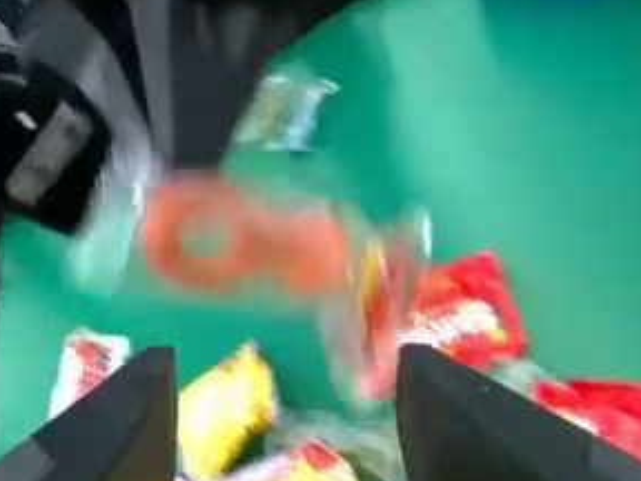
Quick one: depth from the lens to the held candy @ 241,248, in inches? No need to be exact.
6 inches
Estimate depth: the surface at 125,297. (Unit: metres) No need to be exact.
0.51 metres
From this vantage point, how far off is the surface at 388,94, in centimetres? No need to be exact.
54 centimetres
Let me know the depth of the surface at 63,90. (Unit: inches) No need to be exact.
8 inches
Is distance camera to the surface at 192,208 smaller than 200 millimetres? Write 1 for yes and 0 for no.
1
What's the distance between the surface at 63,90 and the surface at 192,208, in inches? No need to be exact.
4 inches
